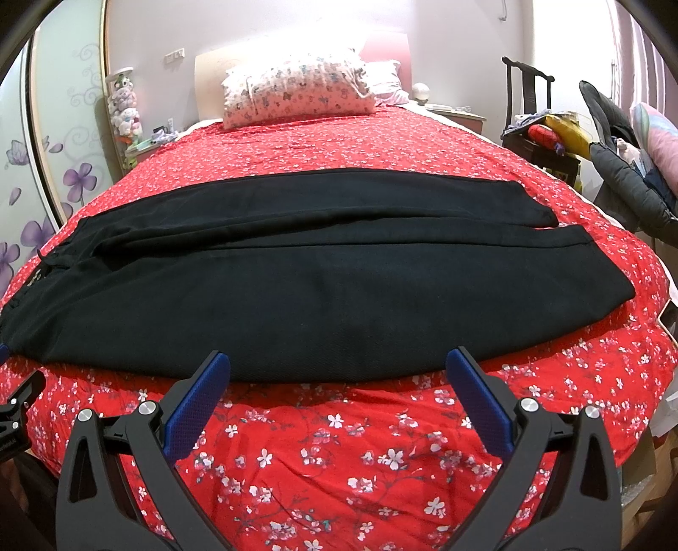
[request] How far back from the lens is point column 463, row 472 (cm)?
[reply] 8.7 centimeters
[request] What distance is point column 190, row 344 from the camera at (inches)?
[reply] 5.8 inches
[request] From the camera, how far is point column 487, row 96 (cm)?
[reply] 138.3 centimeters
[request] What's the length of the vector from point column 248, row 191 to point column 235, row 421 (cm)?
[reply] 28.4 centimeters
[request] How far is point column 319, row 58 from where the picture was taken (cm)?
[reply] 83.6 centimeters
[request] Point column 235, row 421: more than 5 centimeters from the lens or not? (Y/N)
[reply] Y
